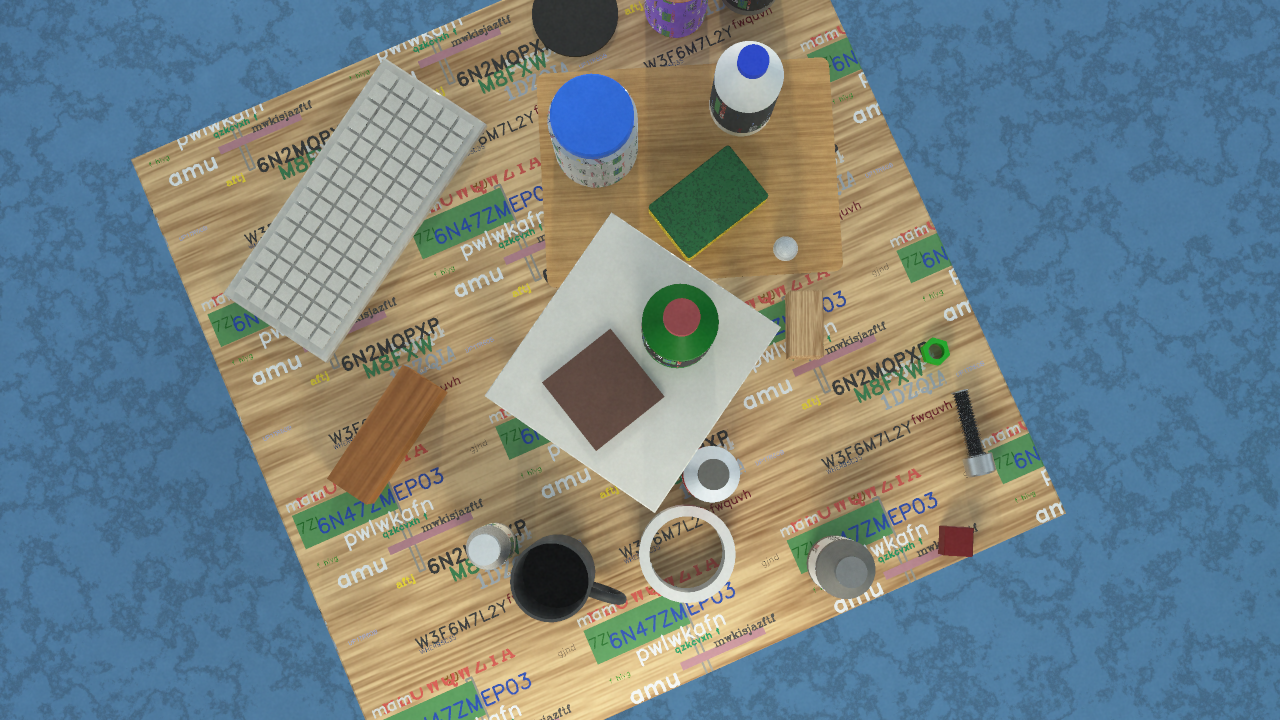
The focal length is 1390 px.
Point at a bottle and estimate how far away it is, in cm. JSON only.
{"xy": [711, 474], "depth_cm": 132.9}
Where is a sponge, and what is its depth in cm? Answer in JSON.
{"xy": [708, 203], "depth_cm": 144.1}
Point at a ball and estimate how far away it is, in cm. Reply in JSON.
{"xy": [785, 248], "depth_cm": 144.2}
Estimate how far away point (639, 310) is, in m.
1.263
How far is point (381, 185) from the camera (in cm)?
145.7
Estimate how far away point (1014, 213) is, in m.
2.079
